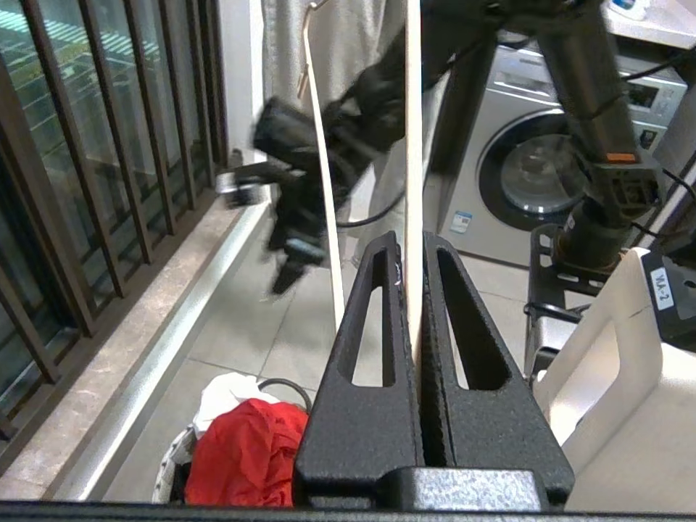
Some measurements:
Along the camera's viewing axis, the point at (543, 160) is 1665 mm out.
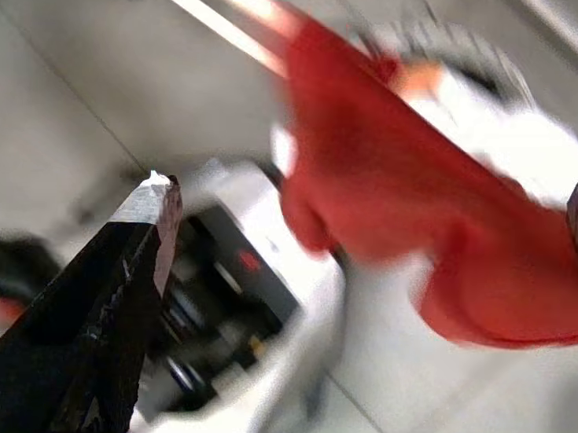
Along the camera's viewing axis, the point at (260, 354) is 935 mm out.
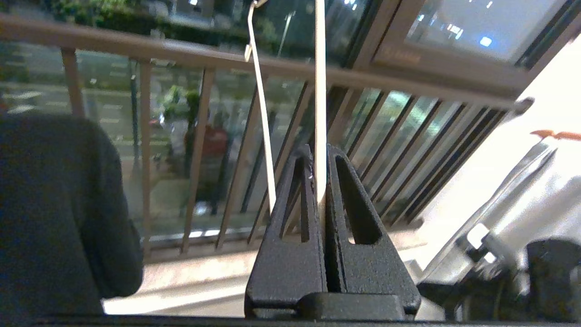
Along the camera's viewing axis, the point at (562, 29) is 1117 mm out.
